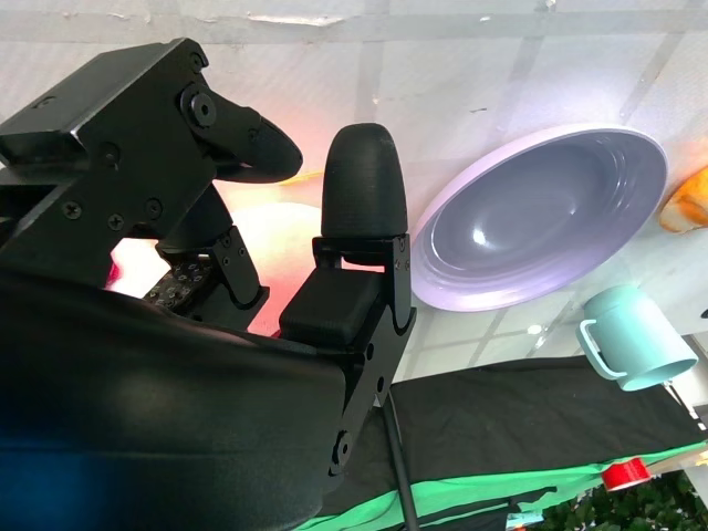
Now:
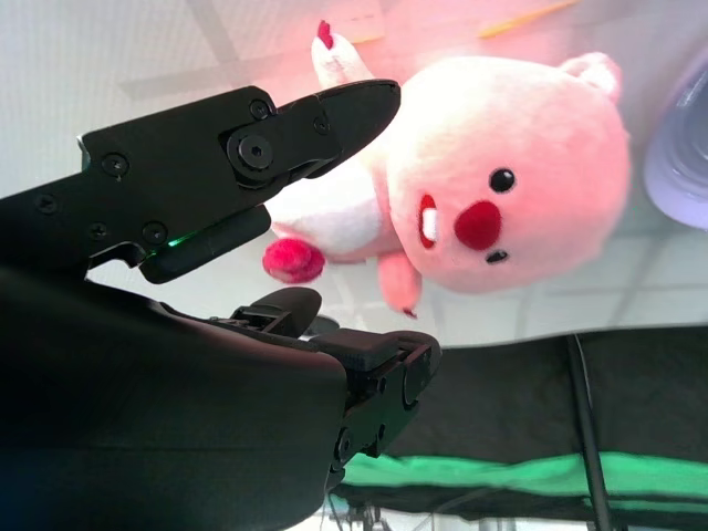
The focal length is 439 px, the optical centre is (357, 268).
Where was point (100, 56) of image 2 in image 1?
out of view
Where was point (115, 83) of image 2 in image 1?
out of view
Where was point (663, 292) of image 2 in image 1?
[438, 349]
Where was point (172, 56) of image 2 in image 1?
out of view
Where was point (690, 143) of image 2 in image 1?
[435, 255]
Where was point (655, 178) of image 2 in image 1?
[416, 280]
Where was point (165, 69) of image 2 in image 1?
out of view
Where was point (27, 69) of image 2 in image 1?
out of view
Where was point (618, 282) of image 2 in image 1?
[406, 346]
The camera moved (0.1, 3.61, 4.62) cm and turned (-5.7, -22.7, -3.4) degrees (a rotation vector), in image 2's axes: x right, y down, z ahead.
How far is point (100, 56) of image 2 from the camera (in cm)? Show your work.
Match in image 1: out of view, so can't triangulate
Estimated depth ≈ 22.4 cm
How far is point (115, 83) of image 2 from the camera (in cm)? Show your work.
Match in image 1: out of view, so can't triangulate
Estimated depth ≈ 23.7 cm
